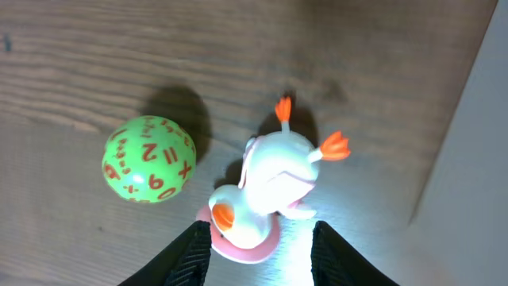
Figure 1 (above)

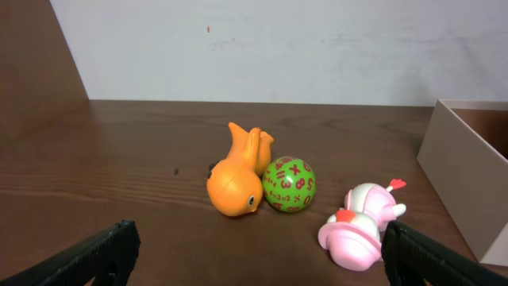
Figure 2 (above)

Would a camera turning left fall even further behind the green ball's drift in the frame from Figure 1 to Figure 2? yes
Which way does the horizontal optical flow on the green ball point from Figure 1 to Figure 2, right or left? right
